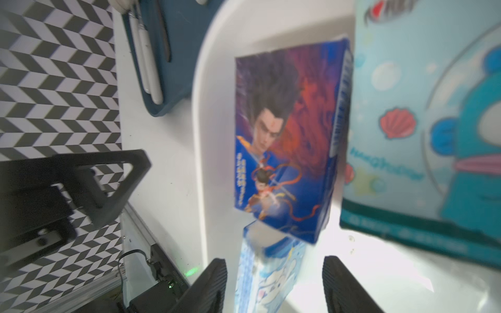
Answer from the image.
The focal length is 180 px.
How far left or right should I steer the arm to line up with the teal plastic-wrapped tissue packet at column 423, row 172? 0.04 metres to the right
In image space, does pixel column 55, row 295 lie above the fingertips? No
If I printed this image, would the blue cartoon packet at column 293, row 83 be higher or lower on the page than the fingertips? Higher
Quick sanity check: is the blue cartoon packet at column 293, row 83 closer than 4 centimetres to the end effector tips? No
